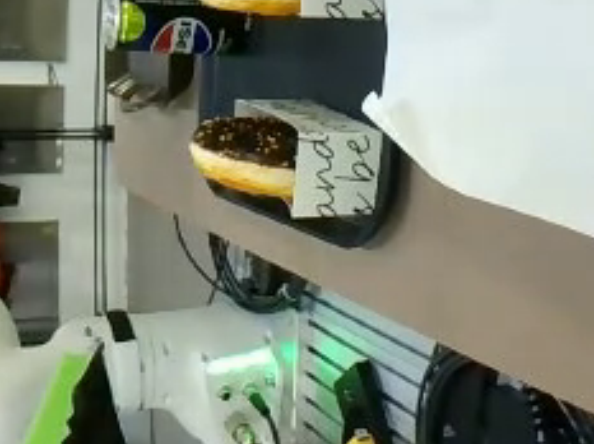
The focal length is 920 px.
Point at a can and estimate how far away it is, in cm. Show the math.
Pixel: (146, 16)
Edges: (102, 15), (247, 25)
Size in the image = √((247 − 102)² + (25 − 15)²) = 145 px
True size ≈ 11.8 cm
Depth = focal length × true size / size in the image = 920 × 11.8 / 145 = 74.9 cm
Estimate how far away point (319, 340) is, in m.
0.96
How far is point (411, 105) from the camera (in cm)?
44.7
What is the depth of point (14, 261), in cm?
363.0
